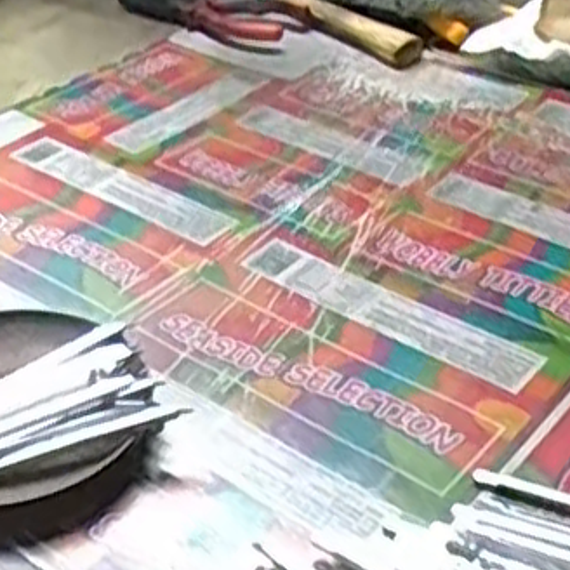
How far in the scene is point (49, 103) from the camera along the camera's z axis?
0.670 m

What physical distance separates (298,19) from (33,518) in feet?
1.543

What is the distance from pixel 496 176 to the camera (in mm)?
593

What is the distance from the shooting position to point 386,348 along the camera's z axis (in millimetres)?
478

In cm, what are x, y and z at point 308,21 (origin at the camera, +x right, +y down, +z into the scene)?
(1.6, -18.6, 75.4)

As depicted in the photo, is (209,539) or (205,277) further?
(205,277)

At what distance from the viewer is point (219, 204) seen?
0.572 meters

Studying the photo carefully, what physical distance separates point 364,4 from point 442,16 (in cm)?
5.6

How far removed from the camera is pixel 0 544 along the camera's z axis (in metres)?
0.380

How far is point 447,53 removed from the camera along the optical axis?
720 mm

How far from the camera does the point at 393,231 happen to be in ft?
1.809

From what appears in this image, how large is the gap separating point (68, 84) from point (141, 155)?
0.107m

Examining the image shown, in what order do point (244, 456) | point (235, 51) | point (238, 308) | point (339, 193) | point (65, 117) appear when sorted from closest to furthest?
point (244, 456)
point (238, 308)
point (339, 193)
point (65, 117)
point (235, 51)

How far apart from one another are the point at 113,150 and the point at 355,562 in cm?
32.9

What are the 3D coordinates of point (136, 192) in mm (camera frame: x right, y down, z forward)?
(-81, -50, 577)

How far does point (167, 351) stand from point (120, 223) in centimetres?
11.2

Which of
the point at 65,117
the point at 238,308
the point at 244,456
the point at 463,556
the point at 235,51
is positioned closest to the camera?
the point at 463,556

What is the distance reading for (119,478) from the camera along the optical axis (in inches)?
15.94

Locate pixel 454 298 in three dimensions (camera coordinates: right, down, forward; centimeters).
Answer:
(8.0, 0.6, 50.6)

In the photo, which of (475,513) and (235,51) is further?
(235,51)

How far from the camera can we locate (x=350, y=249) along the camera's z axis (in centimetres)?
53.8

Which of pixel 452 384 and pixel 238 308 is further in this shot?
pixel 238 308

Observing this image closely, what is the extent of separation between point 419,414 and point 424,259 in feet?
0.371
